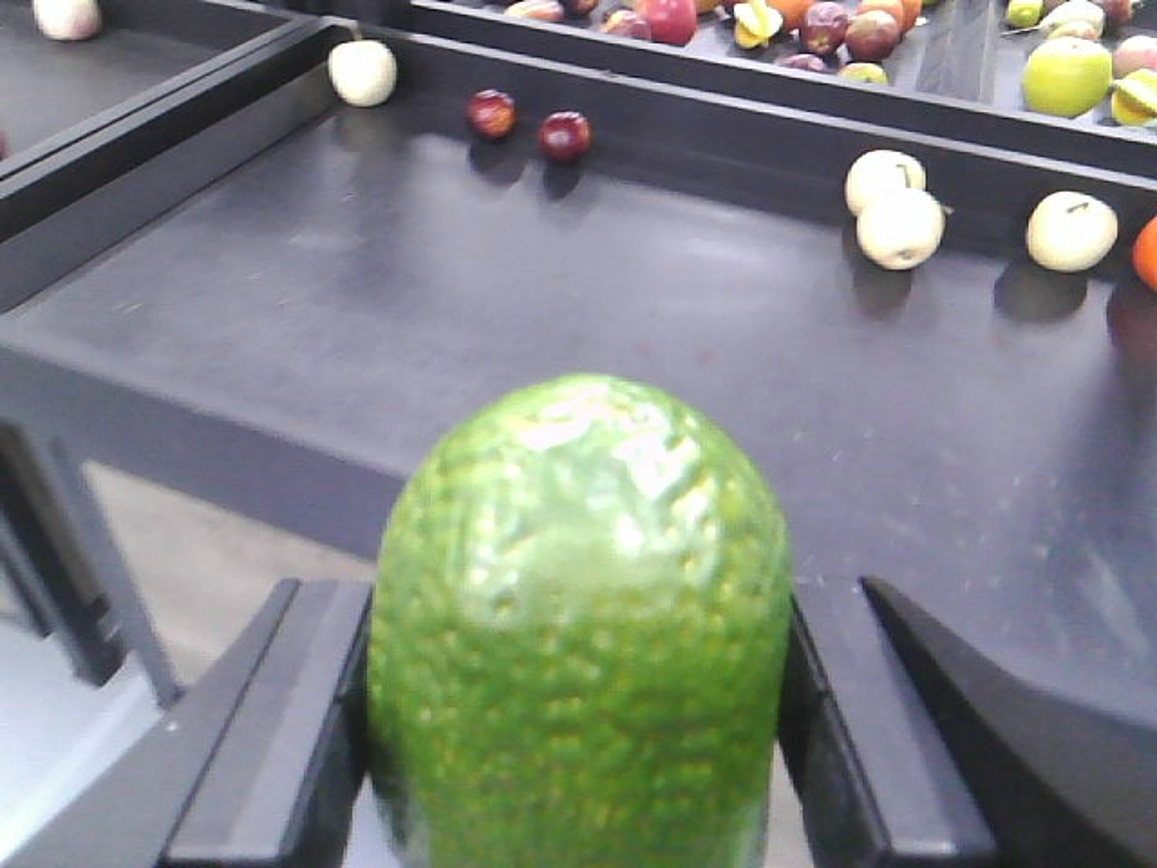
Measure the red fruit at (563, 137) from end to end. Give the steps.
True span ≈ 6.2 cm
Edge pixels: (545, 155), (583, 118)
Span in the image = sqrt((583 - 545)^2 + (155 - 118)^2) = 53 px
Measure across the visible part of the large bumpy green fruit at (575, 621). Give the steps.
True span ≈ 5.0 cm
Edge pixels: (373, 621), (787, 621)
Span in the image = 787 - 373 = 414 px
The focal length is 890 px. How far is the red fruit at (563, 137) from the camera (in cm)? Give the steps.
Distance from the camera = focal length * true span / span in the image = 890 * 6.2 / 53 = 104.1 cm
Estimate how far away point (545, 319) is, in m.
0.851
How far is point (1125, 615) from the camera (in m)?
0.618
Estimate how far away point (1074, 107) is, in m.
1.214
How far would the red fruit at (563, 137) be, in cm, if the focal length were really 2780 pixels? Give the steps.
Distance from the camera = focal length * true span / span in the image = 2780 * 6.2 / 53 = 325.2 cm
